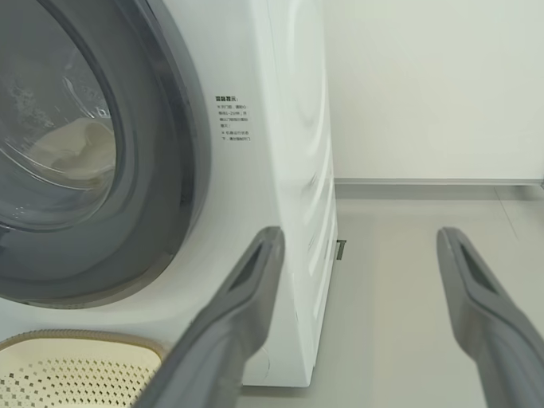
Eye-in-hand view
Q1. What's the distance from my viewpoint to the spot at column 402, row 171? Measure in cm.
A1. 109.3 centimetres or so.

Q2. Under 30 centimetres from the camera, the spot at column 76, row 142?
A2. No

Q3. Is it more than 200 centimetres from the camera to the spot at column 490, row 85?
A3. No

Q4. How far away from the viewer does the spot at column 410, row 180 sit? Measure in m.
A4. Maybe 1.095 metres.

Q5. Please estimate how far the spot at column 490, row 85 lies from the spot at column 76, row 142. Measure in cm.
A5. Best guess: 91.9 centimetres.

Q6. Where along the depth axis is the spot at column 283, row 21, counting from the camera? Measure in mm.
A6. Close to 468 millimetres.

